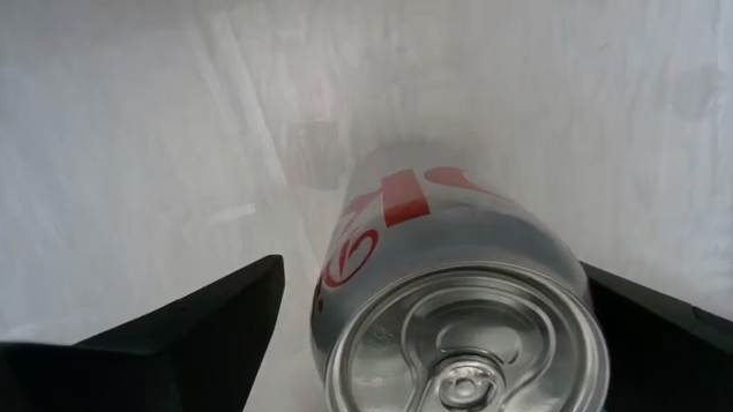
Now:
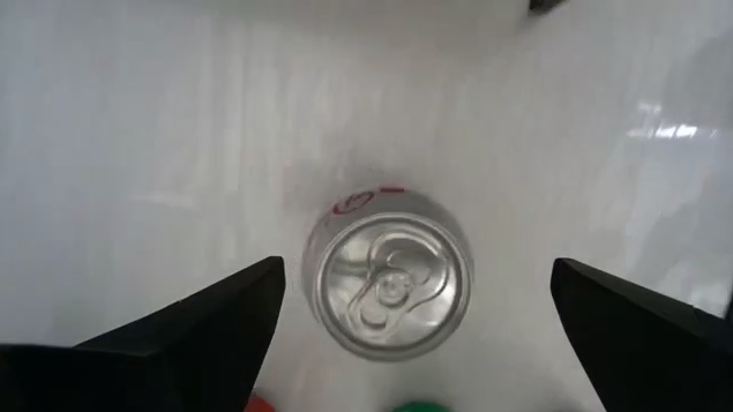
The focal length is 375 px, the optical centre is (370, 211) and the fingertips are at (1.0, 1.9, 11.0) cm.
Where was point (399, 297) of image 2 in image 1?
[479, 393]
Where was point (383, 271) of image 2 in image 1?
[438, 367]
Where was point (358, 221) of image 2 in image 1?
[363, 306]
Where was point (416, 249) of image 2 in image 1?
[486, 308]
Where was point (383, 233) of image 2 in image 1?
[415, 301]
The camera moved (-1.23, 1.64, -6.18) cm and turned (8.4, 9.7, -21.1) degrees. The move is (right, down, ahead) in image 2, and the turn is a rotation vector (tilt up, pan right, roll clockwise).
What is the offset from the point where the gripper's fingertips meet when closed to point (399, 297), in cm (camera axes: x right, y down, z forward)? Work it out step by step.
Same point in image 1: (479, 393)
Lens distortion: small
Without the rotation = (479, 393) rotated by (-8.4, -9.7, 21.1) degrees = (333, 479)
Disparity in y = 479 − 297 = 182 px
Pixels from centre = 479 − 211 = 268 px
Depth = (focal length × move down − pixels from centre × move ahead) ÷ disparity = (375 × 1.64 − 268 × (-6.18)) ÷ 182 = (615 − (-1656.24)) ÷ 182 = 2271.24 ÷ 182 = 12.5 cm
Right of the camera = (x − centre x) × depth ÷ focal length = (399 − 370) × 12.5 ÷ 375 = 1.0 cm
Down from the camera = (y − centre y) × depth ÷ focal length = (297 − 211) × 12.5 ÷ 375 = 2.9 cm
Offset = (right, down, depth) − fingertips = (1.0, 2.9, 12.5) − (1.0, 1.9, 11.0) = (0.0, 1.0, 1.5) cm
Between the fingers? maybe
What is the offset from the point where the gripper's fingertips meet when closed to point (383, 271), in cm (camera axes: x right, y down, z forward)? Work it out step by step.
Same point in image 1: (438, 367)
Lens distortion: small
Without the rotation = (438, 367) rotated by (-8.4, -9.7, 21.1) degrees = (302, 438)
Disparity in y = 438 − 271 = 167 px
Pixels from centre = 438 − 211 = 227 px
Depth = (focal length × move down − pixels from centre × move ahead) ÷ disparity = (375 × 1.64 − 227 × (-6.18)) ÷ 167 = (615 − (-1402.86)) ÷ 167 = 2017.86 ÷ 167 = 12.1 cm
Right of the camera = (x − centre x) × depth ÷ focal length = (383 − 370) × 12.1 ÷ 375 = 0.4 cm
Down from the camera = (y − centre y) × depth ÷ focal length = (271 − 211) × 12.1 ÷ 375 = 1.9 cm
Offset = (right, down, depth) − fingertips = (0.4, 1.9, 12.1) − (1.0, 1.9, 11.0) = (-0.6, 0.0, 1.1) cm
Between the fingers? maybe
